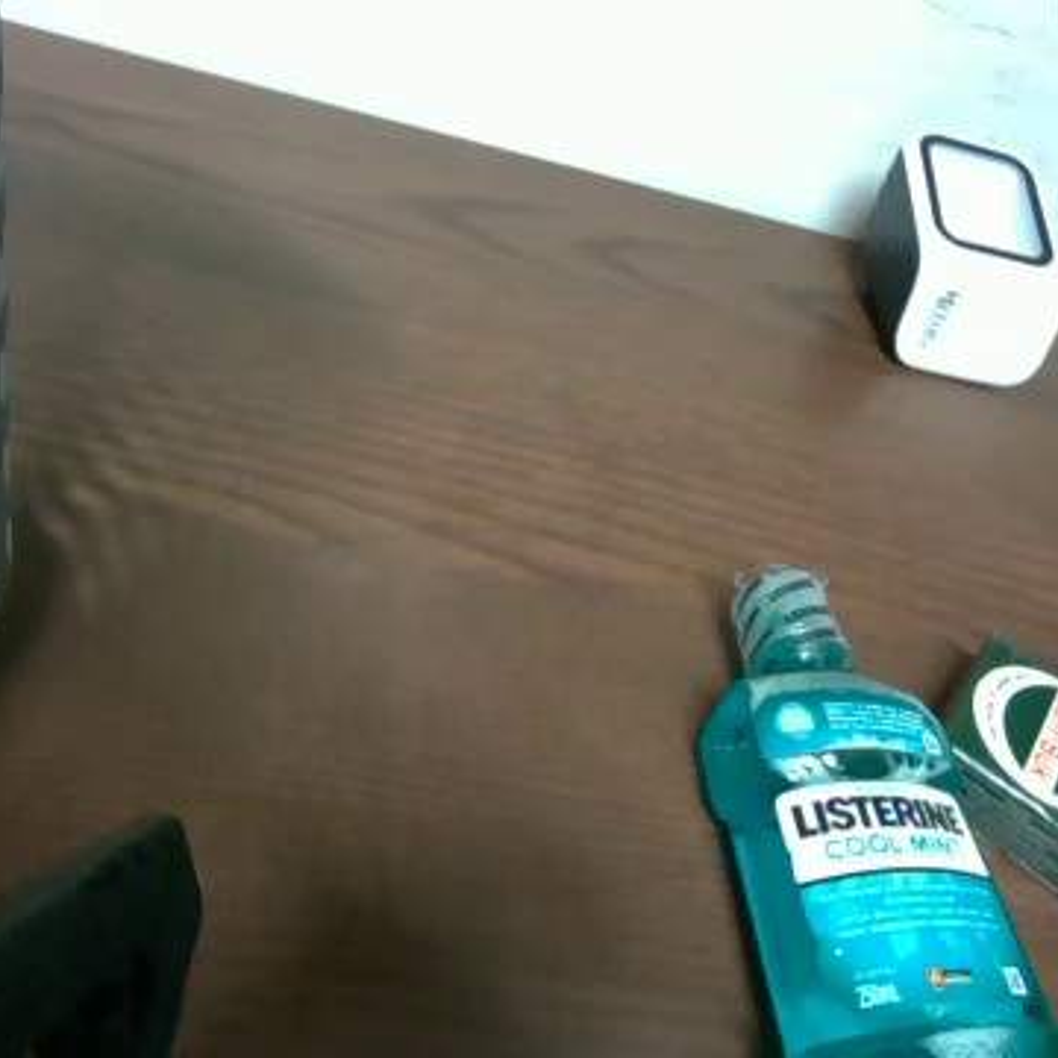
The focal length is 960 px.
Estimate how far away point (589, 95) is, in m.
0.55
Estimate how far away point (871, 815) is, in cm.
24.5
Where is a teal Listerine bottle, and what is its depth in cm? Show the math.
Pixel: (868, 853)
Edge pixels: (740, 892), (958, 797)
Size in the image = √((958 - 740)² + (892 - 797)²) = 238 px
Actual size ≈ 6.4 cm
Depth = focal length × actual size / size in the image = 960 × 6.4 / 238 = 25.8 cm
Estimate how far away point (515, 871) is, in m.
0.24
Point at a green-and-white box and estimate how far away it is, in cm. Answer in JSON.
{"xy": [1050, 756], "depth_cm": 29.4}
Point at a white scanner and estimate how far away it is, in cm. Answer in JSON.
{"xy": [965, 257], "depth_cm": 47.1}
